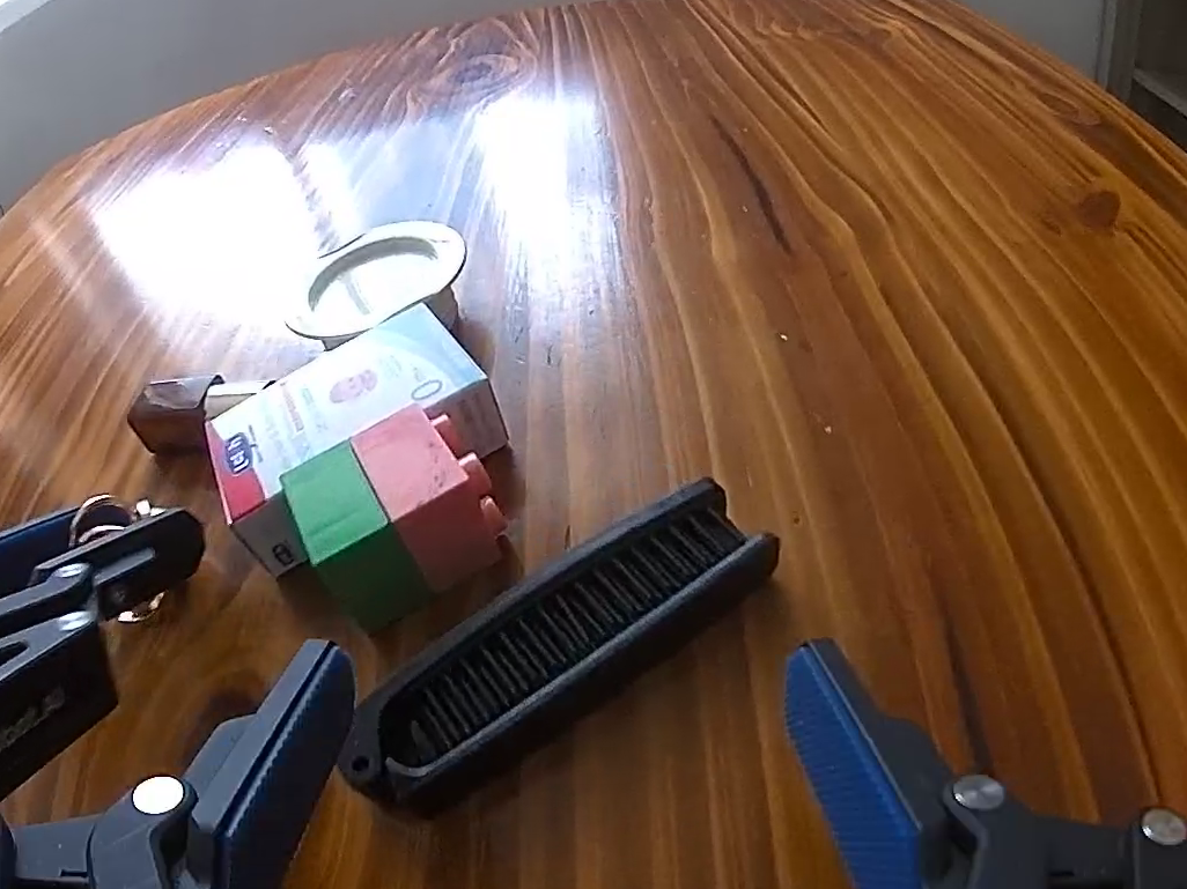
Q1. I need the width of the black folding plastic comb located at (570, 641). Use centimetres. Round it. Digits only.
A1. 3

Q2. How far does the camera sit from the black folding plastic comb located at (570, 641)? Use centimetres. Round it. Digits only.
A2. 14

